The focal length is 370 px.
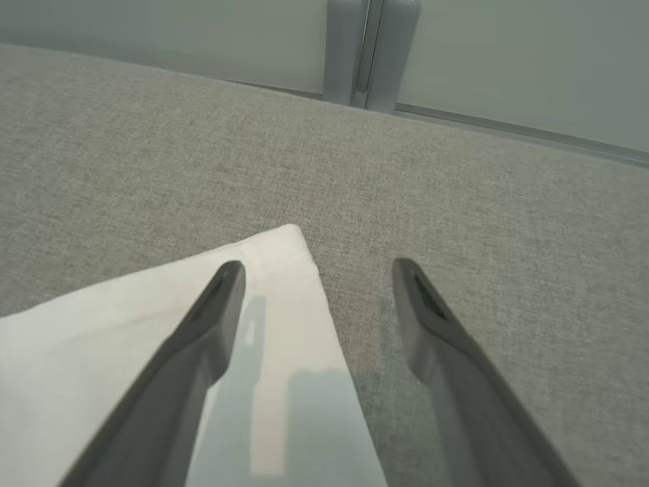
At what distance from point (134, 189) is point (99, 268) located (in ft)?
0.118

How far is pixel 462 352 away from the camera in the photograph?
7.7 cm

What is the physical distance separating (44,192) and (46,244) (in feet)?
0.085

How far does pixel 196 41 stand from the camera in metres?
0.444

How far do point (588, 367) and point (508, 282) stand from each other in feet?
0.120

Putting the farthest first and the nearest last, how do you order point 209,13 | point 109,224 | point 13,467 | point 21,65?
point 209,13 > point 21,65 > point 109,224 > point 13,467

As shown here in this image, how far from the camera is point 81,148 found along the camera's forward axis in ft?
0.510

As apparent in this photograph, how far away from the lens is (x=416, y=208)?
15.2cm

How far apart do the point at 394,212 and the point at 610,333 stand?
0.282 ft

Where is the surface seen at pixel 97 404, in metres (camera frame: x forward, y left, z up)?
(0.111, 0.071, -0.050)

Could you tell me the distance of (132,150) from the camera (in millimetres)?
156

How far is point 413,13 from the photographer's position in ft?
1.270

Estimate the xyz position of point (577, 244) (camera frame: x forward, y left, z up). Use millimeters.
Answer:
(149, -99, -1)

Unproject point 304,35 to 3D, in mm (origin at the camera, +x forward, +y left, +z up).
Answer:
(420, 22, 237)

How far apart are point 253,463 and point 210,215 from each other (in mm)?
87

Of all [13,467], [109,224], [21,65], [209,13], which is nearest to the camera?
[13,467]

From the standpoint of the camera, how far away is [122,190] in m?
0.146

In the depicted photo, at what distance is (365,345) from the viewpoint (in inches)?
4.91

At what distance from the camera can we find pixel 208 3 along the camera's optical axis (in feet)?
1.334

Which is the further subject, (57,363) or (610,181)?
(610,181)

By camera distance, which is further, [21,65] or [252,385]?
[21,65]

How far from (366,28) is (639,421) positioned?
1.362ft

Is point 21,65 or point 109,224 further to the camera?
point 21,65
